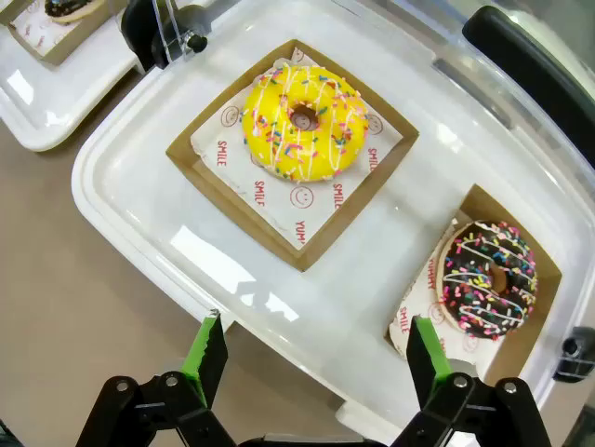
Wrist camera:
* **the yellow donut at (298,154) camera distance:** 0.228 meters
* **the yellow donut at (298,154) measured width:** 0.090 meters
